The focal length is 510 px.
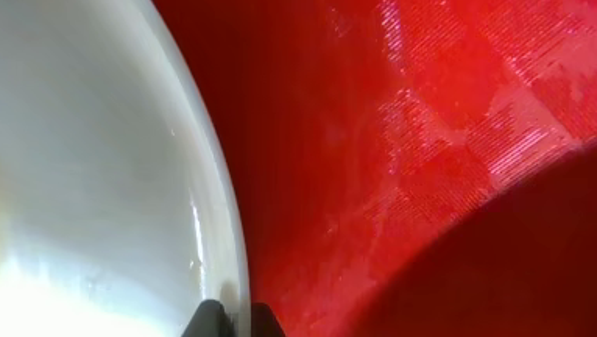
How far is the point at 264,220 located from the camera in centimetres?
9.8

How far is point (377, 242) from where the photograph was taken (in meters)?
0.096

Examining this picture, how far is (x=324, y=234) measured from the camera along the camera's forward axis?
9.7 cm

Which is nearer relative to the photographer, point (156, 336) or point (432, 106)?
point (432, 106)

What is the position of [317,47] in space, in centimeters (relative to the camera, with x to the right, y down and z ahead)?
(0.3, -2.0, 8.6)

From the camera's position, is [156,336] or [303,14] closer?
[303,14]

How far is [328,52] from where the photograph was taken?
86 millimetres

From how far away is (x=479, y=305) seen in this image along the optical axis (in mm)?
98

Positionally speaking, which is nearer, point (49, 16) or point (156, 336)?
point (49, 16)

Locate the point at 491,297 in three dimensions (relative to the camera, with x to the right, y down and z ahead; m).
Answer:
(0.034, 0.023, 0.098)

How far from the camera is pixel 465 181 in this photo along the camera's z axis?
0.091 meters

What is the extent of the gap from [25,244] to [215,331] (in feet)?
0.170

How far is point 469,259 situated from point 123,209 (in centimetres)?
6.6

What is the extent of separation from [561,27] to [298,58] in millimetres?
40

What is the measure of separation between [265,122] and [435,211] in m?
0.034

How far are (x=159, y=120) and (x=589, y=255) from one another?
0.078m

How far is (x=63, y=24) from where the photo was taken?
87 millimetres

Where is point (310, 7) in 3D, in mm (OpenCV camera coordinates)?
(2, -27, 83)

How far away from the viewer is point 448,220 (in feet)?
0.306

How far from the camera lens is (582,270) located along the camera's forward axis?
94 millimetres
